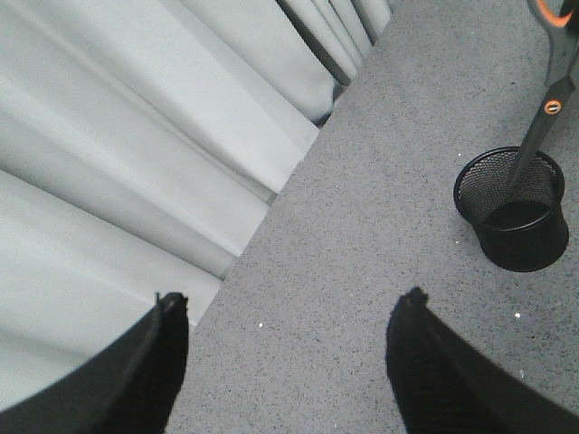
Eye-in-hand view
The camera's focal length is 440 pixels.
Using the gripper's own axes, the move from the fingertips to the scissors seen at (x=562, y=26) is twenty centimetres to the right, seven centimetres up and twenty-four centimetres forward.
